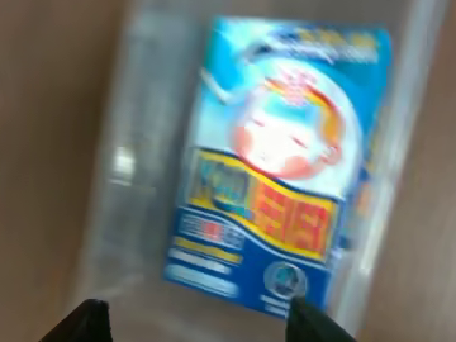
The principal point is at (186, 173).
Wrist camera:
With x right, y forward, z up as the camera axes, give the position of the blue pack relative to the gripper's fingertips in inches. (2.5, 5.7, 3.6)
